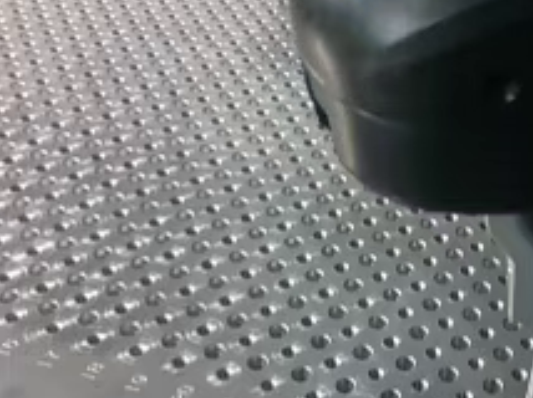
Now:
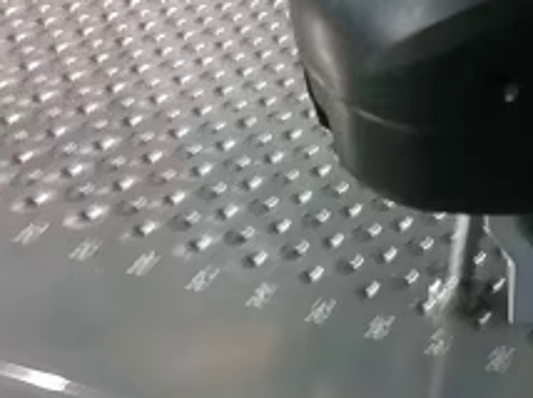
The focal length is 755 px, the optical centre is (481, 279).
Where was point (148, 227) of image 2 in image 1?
[273, 380]
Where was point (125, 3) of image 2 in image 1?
[227, 146]
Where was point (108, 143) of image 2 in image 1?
[231, 296]
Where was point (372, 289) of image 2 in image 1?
out of view
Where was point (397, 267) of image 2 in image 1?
out of view
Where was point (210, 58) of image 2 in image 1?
[304, 200]
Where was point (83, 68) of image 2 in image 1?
[202, 220]
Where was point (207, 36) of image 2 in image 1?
[299, 175]
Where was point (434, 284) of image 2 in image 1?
out of view
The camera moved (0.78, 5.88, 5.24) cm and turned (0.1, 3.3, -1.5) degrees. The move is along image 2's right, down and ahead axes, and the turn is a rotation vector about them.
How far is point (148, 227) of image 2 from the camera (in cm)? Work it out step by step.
Same point in image 1: (273, 380)
Lens distortion: small
Corrected for the turn = (273, 380) rotated by (-0.1, -3.3, 1.5) degrees = (223, 377)
Disparity in y = 377 - 227 = 150 px
Pixels from centre = 377 - 279 = 98 px
Depth = (focal length * move down - pixels from centre * move ahead) / disparity = (755 * 5.88 - 98 * 5.24) / 150 = (4439.4 - 513.52) / 150 = 3925.88 / 150 = 26.2 cm
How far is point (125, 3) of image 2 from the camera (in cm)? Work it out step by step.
Same point in image 1: (227, 146)
Lens distortion: small
Corrected for the turn = (227, 146) rotated by (-0.1, -3.3, 1.5) degrees = (181, 137)
Disparity in y = 137 - 3 = 134 px
Pixels from centre = 137 - 279 = -142 px
Depth = (focal length * move down - pixels from centre * move ahead) / disparity = (755 * 5.88 - (-142) * 5.24) / 134 = (4439.4 - (-744.08)) / 134 = 5183.48 / 134 = 38.7 cm
